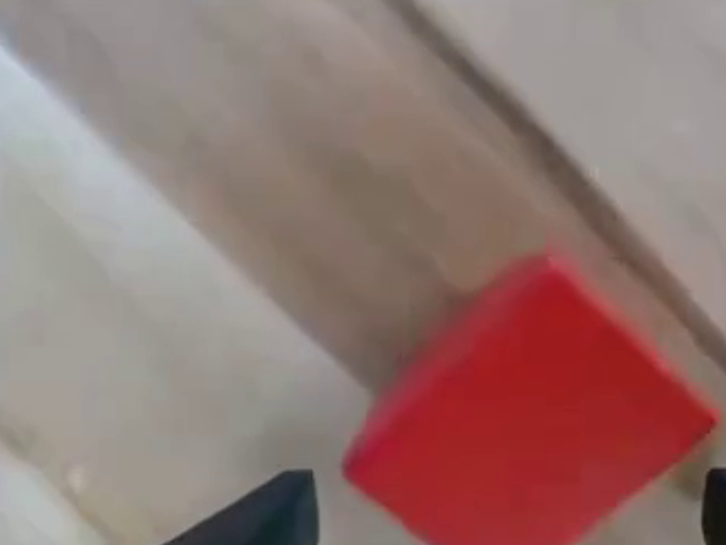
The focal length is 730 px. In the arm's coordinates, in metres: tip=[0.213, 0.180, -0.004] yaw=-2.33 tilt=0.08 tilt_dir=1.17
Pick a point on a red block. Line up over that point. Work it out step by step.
Red block: pixel (539, 416)
Spot straight below the gripper: (522, 498)
Gap right in the picture ≈ 0.001 m
Gap up in the picture ≈ 0.019 m
Picture right, in the arm's axes = (cos(yaw), sin(yaw)) = (cos(-2.33), sin(-2.33)) = (-0.688, -0.725)
Picture up, in the arm's axes = (-sin(yaw), cos(yaw)) = (0.725, -0.688)
Move = gap right * picture right + gap up * picture up = 0.001 * (-0.688, -0.725) + 0.019 * (0.725, -0.688) = (0.013, -0.014) m
New position = tip + move = (0.213, 0.180) + (0.013, -0.014) = (0.226, 0.166) m
Distance to move = sqrt(0.013^2 + (-0.014)^2) = 0.019 m
Lined up before the move (within 0.02 m)? 0.019 < 0.02, so yes
